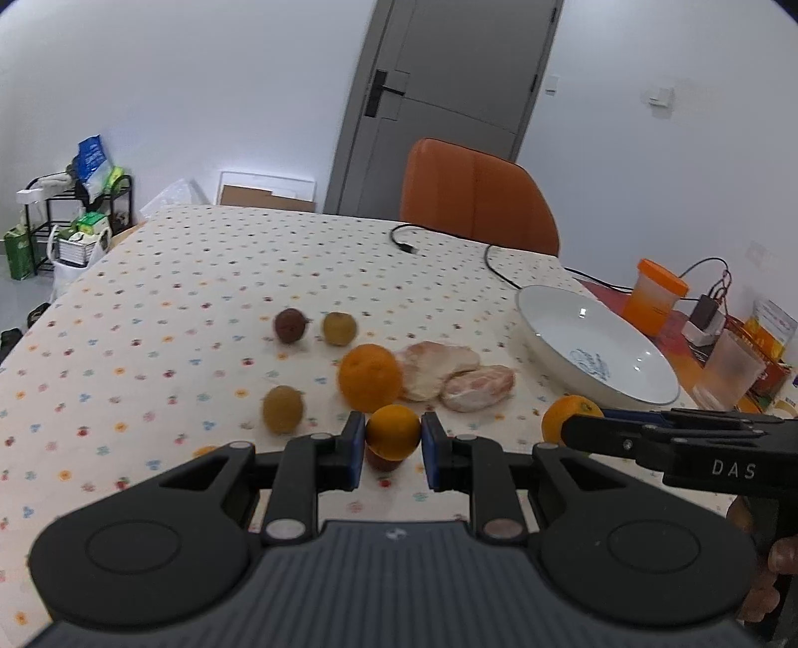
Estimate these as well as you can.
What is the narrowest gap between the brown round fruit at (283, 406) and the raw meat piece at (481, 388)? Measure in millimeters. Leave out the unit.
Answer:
100
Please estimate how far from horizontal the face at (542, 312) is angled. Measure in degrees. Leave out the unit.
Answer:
37
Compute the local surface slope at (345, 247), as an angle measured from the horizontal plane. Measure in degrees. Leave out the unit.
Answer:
0
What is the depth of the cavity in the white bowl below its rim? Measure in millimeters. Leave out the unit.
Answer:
34
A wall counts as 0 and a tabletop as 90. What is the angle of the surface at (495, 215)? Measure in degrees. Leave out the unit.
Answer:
18
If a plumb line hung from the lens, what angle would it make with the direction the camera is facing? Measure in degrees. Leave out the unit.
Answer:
60
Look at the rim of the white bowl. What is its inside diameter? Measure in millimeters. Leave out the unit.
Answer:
196
